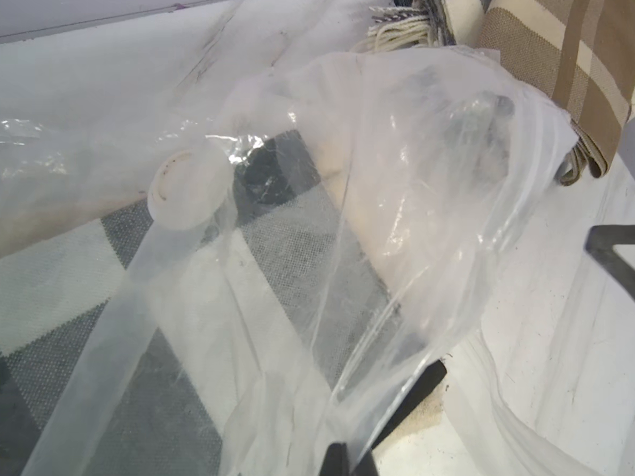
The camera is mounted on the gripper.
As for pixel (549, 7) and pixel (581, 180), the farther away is pixel (581, 180).
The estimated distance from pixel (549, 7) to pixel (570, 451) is 441 mm.
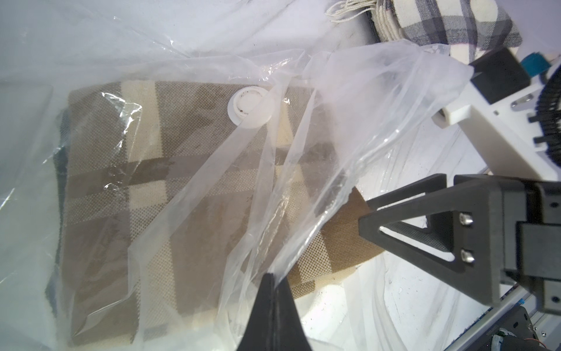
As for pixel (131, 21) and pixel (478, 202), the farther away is pixel (131, 21).
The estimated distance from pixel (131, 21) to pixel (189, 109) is 175 mm.
